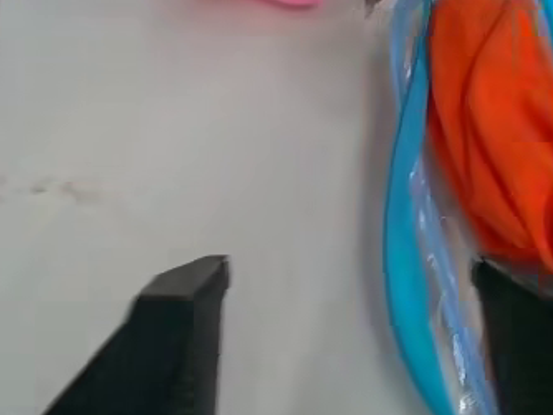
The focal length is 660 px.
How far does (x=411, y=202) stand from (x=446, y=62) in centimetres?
5.1

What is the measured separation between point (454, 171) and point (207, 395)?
0.150 metres

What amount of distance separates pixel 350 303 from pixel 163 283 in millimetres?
129

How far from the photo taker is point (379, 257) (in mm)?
219

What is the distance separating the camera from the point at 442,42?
226 millimetres

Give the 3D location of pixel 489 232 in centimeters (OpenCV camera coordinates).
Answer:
(6.6, 0.8, 20.3)

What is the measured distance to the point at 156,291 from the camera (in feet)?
0.270

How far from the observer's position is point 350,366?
7.68 inches

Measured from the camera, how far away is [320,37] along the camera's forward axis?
28.6 cm

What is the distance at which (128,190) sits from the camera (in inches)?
9.47

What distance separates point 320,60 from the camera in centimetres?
27.8

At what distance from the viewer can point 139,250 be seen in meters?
0.225

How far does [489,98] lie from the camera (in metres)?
0.206

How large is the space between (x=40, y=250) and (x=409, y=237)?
0.408ft

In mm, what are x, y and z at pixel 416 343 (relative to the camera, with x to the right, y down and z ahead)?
(40, 38, 183)

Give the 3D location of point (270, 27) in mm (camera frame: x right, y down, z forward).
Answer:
(-2, -80, 291)
